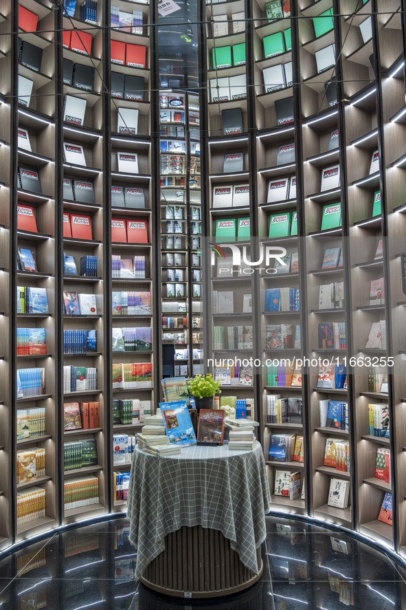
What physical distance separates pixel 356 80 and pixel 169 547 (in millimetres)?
4014

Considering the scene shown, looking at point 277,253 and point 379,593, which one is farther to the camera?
point 277,253

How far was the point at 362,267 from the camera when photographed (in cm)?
399

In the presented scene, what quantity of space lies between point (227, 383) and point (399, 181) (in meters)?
2.49

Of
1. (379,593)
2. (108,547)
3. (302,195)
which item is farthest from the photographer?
(302,195)

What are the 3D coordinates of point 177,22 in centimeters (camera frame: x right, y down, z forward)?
(-19, -213, 338)

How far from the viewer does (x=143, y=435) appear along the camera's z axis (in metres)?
3.20

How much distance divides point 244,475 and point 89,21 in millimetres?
3615

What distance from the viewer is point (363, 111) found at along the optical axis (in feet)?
13.5

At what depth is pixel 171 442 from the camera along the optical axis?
3129 millimetres

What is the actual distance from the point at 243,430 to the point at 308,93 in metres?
3.24

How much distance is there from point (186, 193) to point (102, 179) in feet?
4.45

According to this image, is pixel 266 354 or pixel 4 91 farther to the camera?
pixel 266 354

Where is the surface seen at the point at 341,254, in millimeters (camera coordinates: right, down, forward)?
(1275, -463, 4137)

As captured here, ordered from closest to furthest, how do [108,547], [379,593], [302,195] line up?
[379,593] → [108,547] → [302,195]

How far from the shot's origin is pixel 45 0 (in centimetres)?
366

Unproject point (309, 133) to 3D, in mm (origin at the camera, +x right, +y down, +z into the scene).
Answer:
(1052, -1690, 4426)

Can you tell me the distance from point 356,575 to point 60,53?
4.96 metres

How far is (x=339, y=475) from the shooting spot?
13.3 ft

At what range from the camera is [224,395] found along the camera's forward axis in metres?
4.83

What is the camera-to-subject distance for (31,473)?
4.08 m

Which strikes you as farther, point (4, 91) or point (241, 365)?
point (241, 365)

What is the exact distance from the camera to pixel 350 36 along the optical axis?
3.93 metres
